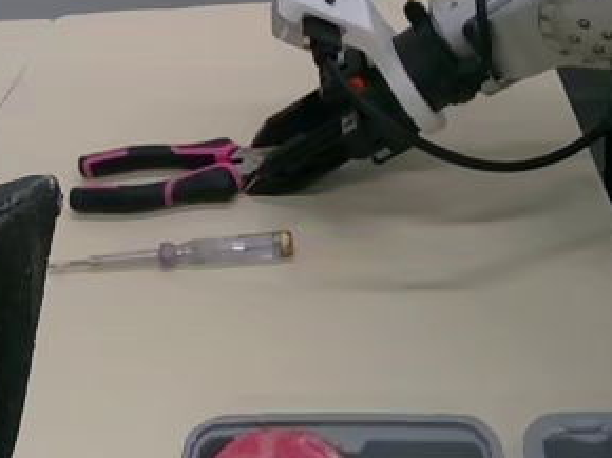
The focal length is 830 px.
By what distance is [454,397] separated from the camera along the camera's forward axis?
0.361 metres

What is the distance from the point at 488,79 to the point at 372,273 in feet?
0.380

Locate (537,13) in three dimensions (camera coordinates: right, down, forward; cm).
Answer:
(10.9, -10.1, 38.6)

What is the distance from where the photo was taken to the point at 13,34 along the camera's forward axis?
661mm

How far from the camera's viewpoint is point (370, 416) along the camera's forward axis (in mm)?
334

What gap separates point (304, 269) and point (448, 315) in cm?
7.6

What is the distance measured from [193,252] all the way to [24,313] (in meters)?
0.350

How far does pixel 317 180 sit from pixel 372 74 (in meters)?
0.079

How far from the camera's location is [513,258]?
1.382 feet

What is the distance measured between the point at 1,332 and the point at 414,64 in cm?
36.2

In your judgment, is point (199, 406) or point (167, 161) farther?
point (167, 161)

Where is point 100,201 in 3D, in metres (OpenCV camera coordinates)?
(-0.116, -0.016, 0.470)

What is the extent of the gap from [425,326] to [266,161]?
0.444ft

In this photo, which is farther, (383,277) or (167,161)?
(167,161)

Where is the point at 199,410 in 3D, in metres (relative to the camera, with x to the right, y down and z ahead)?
(-0.046, 0.076, 0.365)

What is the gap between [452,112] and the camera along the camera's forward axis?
0.525 m

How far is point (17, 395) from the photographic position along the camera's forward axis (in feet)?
0.282

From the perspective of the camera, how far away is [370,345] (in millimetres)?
387

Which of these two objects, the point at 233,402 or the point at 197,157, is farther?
the point at 197,157

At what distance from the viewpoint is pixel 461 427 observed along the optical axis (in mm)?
329

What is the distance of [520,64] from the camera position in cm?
41.3
